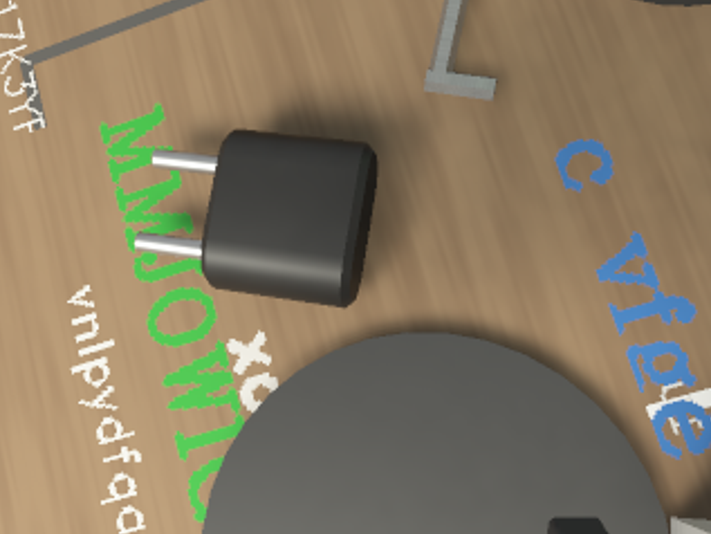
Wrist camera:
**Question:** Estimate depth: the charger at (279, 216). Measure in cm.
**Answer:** It's roughly 16.4 centimeters from the lens.

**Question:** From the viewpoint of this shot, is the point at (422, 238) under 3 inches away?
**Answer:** No.

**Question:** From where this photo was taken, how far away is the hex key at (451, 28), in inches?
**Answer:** Roughly 7.3 inches.

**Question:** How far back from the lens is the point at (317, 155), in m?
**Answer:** Depth: 0.166 meters.

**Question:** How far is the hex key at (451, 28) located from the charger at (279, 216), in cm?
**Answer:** About 5.9 centimeters apart.

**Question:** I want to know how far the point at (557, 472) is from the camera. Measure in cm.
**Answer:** 16.5 centimeters from the camera.

